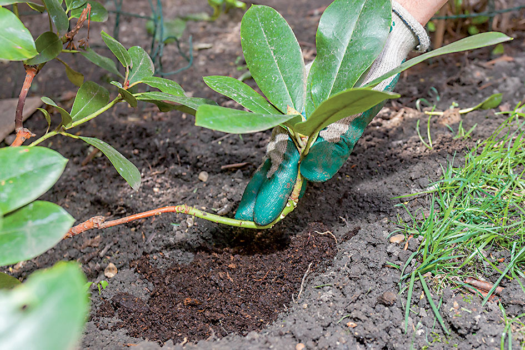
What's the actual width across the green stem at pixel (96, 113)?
In reality, the green stem at pixel (96, 113) is 0.005 m wide.
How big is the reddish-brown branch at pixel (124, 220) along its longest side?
Based on the photo, the length of the reddish-brown branch at pixel (124, 220) is estimated at 0.121 m.
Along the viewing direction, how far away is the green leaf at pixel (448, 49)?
The distance between the lens and the green leaf at pixel (448, 49) is 0.389 m.
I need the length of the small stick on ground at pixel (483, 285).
Based on the photo, the length of the small stick on ground at pixel (483, 285) is estimated at 0.039 m.
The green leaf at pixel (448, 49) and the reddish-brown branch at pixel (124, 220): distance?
The reddish-brown branch at pixel (124, 220) lies at a distance from the green leaf at pixel (448, 49) of about 0.339 m.
